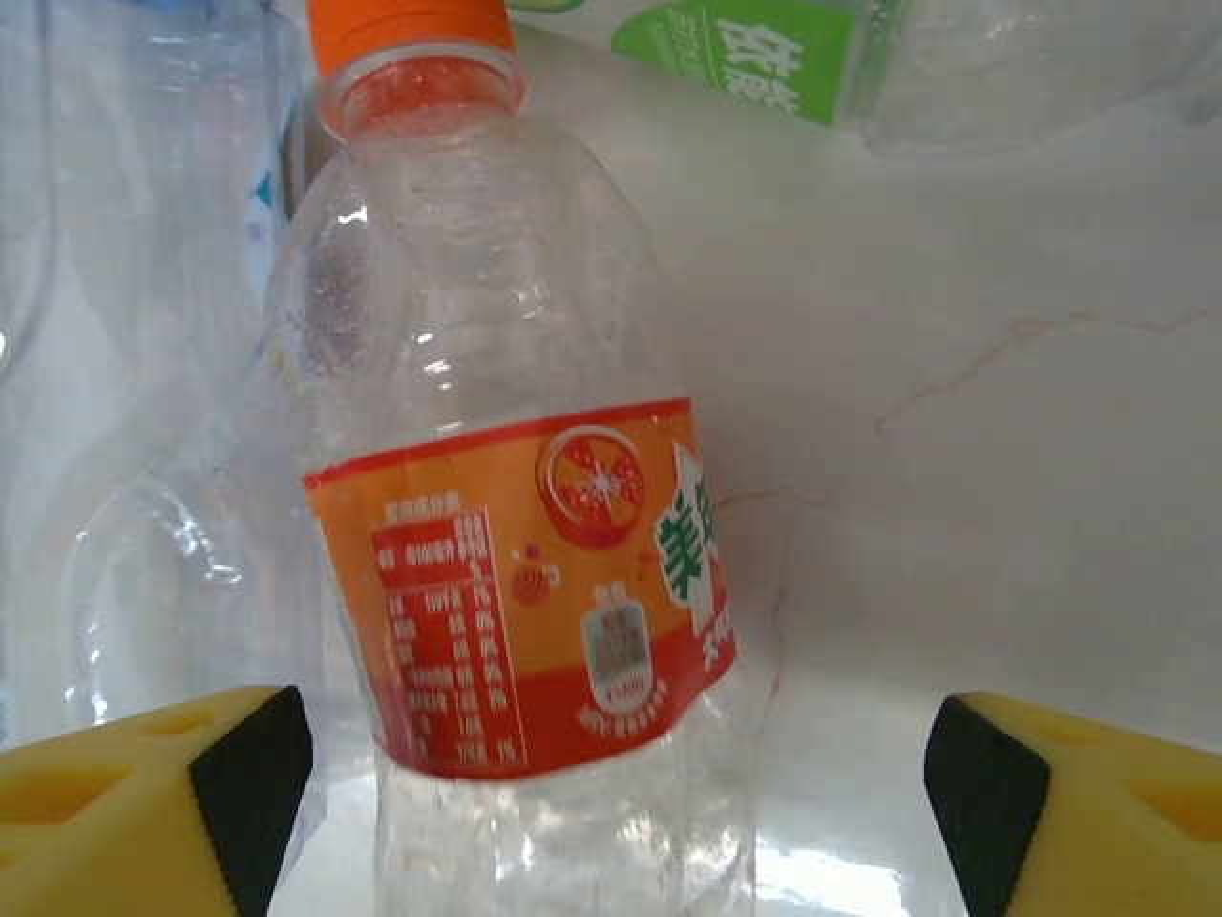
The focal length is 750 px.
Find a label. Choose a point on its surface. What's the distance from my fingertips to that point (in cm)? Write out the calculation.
Where the fingertips would meet: at (618, 726), depth ≈ 9.4 cm
Label: at (527, 568), depth ≈ 8.6 cm
Ahead = object depth − fingertip depth = 8.6 − 9.4 = -0.8 cm
Right of the fingertips ≈ -1.0 cm
Down from the fingertips ≈ -2.1 cm
Straight-line distance = √(ahead² + right² + down²) = √((-0.8)² + (-1.0)² + (-2.1)²) = 2.5 cm
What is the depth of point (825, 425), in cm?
13.4
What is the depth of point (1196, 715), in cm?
12.2
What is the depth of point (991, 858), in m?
0.08
